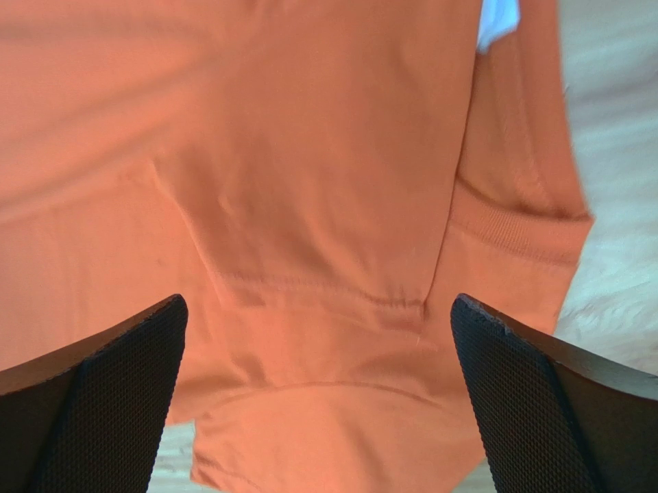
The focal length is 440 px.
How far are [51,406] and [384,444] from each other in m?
0.246

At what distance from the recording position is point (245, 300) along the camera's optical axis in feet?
0.901

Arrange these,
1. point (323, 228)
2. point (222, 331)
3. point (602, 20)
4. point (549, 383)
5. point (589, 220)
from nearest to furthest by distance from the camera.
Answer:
point (549, 383), point (602, 20), point (589, 220), point (323, 228), point (222, 331)

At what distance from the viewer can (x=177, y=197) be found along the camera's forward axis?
26.4 cm

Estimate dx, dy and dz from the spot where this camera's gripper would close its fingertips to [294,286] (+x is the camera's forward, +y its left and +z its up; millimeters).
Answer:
(112, 18, -7)

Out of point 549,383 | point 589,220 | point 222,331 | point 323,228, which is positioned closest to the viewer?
point 549,383

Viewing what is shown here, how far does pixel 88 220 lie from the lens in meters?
0.288

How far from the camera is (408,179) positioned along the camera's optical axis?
0.729ft

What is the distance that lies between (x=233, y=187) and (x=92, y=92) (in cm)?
10.2

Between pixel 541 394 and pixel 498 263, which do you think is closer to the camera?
pixel 541 394

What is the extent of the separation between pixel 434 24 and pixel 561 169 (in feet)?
0.285

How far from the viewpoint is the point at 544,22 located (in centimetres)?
18.5

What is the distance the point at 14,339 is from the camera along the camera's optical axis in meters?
0.350

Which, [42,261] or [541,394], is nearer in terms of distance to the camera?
[541,394]

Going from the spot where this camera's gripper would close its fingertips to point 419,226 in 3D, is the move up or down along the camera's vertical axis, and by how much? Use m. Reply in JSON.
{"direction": "up", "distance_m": 0.027}

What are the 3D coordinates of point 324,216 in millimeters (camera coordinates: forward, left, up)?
(241, 3, 17)

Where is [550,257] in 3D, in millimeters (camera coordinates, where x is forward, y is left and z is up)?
(216, -108, -5)

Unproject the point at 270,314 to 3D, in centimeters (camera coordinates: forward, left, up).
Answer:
(27.3, 3.6, -4.2)

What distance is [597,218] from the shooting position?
0.205 meters

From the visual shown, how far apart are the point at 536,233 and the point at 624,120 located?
0.060 m

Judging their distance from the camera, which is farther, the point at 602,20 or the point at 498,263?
the point at 498,263

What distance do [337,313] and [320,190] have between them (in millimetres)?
74

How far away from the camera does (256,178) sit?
245 mm

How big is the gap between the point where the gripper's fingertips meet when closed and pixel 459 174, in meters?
0.106

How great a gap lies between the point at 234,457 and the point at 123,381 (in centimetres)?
26.0

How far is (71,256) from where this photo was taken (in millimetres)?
303

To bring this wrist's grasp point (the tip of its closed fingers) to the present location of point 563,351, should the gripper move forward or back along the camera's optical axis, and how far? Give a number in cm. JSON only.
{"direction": "back", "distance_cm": 5.8}
